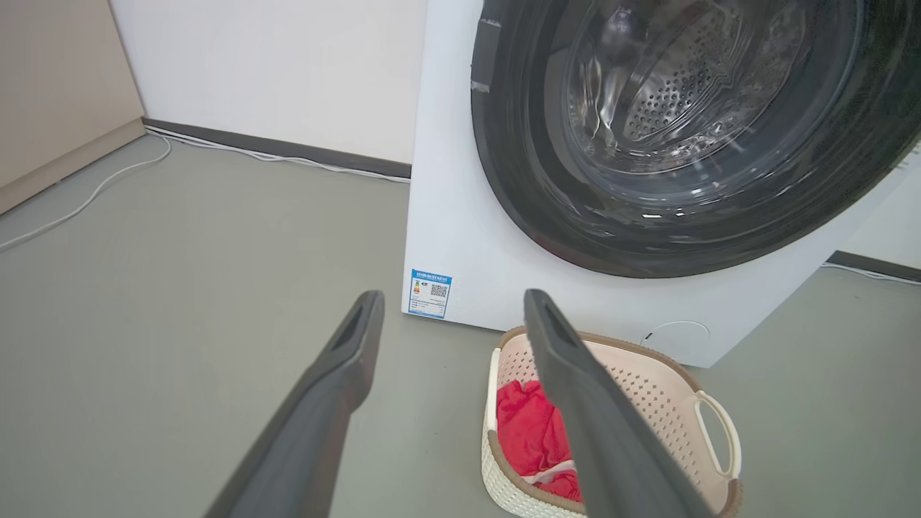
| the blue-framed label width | 73 mm. |
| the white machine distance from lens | 494 mm. |
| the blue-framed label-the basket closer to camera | The basket. |
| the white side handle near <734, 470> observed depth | 410 mm. |
